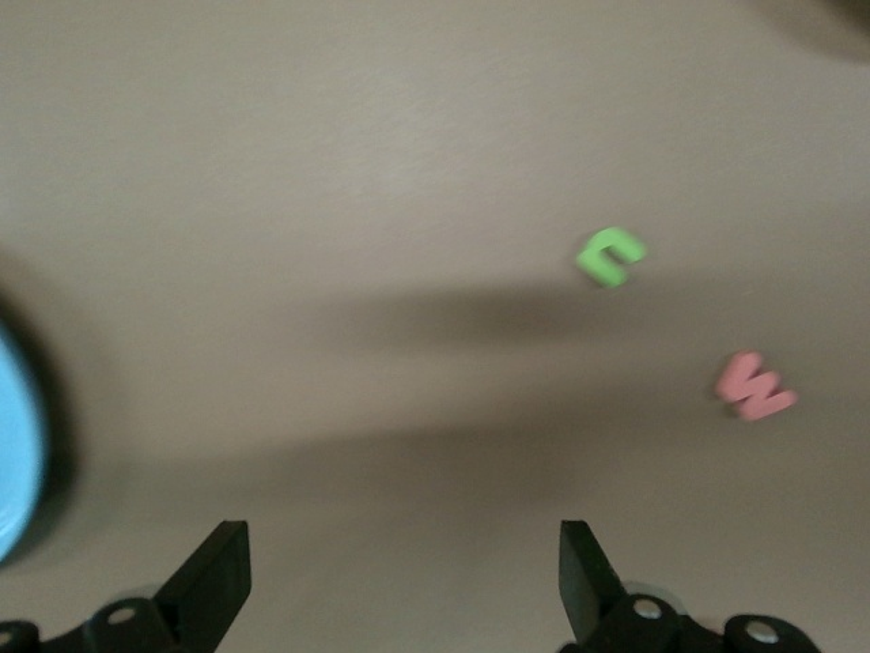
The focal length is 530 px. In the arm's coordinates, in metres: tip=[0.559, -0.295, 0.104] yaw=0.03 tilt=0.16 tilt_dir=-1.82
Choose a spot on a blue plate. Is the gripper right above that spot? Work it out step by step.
Blue plate: pixel (22, 418)
Spot straight below the gripper: (428, 402)
Gap right in the image ~ -0.207 m
Gap up in the image ~ -0.004 m
Image right, in the arm's axes = (cos(yaw), sin(yaw)) = (cos(0.03), sin(0.03)) = (1.000, 0.030)
Image up, in the arm's axes = (-sin(yaw), cos(yaw)) = (-0.030, 1.000)
Move = gap right * image right + gap up * image up = -0.207 * (1.000, 0.030) + (-0.004) * (-0.030, 1.000) = (-0.207, -0.010) m
Goal = tip + move = (0.559, -0.295) + (-0.207, -0.010) = (0.352, -0.305) m
Distance to move = sqrt((-0.207)**2 + (-0.010)**2) = 0.207 m
Lined up (within 0.02 m)? 0.207 >= 0.02, so no
